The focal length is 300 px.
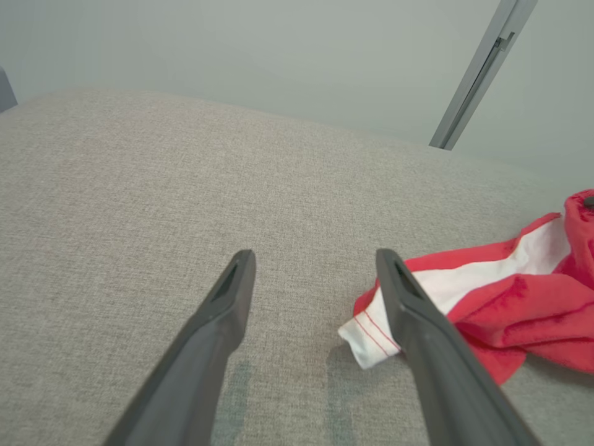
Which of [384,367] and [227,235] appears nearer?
[384,367]

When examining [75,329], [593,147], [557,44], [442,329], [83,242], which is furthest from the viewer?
[593,147]

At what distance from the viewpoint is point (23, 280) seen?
0.16 meters

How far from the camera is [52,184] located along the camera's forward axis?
8.75 inches

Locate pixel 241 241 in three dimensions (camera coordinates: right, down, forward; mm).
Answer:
(-36, 12, 203)

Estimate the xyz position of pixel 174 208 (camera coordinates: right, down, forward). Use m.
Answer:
(-0.085, -0.010, 0.219)

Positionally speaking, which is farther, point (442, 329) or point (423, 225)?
point (423, 225)

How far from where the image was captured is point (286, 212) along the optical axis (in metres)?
0.23

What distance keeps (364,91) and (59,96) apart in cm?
48.5

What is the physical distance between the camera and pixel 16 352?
0.457 feet

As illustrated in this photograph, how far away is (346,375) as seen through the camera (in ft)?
0.50

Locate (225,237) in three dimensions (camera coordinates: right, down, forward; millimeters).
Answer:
(-47, 10, 204)

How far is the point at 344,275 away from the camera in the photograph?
0.638 feet

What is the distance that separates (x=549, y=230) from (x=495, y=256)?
0.07m

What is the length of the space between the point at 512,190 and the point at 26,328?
0.42 metres

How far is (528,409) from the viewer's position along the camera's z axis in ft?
0.50

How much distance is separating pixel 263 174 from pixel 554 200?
335 millimetres

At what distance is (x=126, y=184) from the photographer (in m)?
0.23

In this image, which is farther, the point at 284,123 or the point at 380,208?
the point at 284,123

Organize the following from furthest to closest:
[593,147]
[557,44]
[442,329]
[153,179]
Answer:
1. [593,147]
2. [557,44]
3. [153,179]
4. [442,329]

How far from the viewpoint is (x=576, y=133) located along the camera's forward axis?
0.63 meters

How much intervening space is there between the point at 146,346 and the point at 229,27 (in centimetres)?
55.1

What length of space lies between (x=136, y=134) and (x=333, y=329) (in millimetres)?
249
